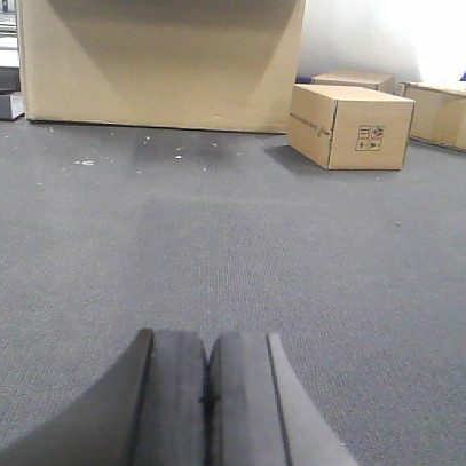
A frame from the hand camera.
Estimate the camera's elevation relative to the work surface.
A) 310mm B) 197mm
B)

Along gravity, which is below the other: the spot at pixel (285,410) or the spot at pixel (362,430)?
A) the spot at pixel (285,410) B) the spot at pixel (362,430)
B)

